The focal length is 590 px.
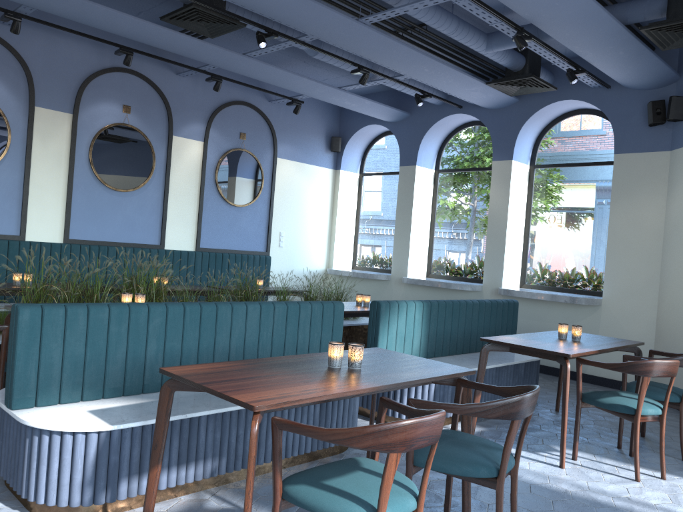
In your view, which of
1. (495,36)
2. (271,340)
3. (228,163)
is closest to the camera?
(271,340)

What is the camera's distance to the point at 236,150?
339 inches

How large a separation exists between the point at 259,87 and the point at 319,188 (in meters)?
2.19

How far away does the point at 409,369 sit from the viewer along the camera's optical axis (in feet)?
9.78

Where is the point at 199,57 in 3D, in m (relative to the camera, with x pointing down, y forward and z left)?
(-2.25, 6.69, 1.60)

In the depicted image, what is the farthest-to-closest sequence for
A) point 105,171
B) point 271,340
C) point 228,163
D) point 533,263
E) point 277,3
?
point 228,163, point 533,263, point 105,171, point 277,3, point 271,340

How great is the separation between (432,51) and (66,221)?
4813mm

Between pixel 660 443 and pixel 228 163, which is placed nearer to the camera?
pixel 660 443

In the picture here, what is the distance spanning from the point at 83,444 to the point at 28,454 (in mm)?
275

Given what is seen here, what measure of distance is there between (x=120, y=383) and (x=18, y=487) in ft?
2.14

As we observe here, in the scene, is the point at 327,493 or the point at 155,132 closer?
the point at 327,493

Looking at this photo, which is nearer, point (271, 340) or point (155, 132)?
point (271, 340)

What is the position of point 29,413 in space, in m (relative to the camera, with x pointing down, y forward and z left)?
(0.74, 2.78, 1.47)

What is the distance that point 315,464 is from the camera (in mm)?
3642

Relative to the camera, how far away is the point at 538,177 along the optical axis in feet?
26.3

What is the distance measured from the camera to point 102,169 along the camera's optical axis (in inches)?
286

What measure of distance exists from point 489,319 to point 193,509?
364 cm

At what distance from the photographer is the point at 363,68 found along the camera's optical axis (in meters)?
6.88

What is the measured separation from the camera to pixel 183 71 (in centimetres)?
777

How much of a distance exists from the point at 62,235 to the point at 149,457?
492 centimetres

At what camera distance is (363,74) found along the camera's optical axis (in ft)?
22.5

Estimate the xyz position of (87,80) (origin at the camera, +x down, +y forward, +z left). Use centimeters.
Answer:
(-210, 706, 304)

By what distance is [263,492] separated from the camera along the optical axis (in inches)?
125
